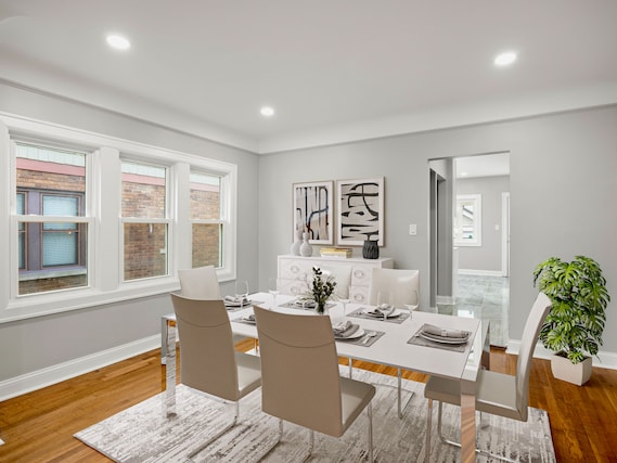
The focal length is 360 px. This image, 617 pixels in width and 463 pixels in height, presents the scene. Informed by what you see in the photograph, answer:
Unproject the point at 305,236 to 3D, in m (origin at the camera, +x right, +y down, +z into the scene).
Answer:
(-0.04, 0.07, 4.72)

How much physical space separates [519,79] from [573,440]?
2.79 m

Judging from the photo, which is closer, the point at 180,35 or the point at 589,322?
the point at 180,35

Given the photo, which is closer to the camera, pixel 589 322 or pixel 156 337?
pixel 589 322

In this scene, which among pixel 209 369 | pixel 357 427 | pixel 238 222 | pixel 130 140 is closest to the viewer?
pixel 209 369

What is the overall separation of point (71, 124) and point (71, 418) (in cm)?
236

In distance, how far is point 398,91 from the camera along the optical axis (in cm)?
346

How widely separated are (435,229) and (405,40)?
2921 millimetres

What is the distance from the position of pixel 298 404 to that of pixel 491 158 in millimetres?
6631

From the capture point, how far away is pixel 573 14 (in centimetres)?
220

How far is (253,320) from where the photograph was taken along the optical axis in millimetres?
2267

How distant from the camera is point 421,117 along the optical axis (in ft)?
13.4

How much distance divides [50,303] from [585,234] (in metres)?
4.85

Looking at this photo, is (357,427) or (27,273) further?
(27,273)

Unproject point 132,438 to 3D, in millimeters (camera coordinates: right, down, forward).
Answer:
(-1091, 1286, 2217)

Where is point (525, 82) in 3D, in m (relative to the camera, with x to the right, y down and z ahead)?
(1.94, -1.33, 3.25)

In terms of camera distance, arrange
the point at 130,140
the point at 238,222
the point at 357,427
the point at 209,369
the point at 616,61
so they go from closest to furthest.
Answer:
the point at 209,369 → the point at 357,427 → the point at 616,61 → the point at 130,140 → the point at 238,222

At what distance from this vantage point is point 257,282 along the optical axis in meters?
5.33

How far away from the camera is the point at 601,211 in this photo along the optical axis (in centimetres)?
339

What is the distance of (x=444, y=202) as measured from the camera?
565 centimetres

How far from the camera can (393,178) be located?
436 cm

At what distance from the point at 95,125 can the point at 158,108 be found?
2.32ft

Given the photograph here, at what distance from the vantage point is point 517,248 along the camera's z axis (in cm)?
372
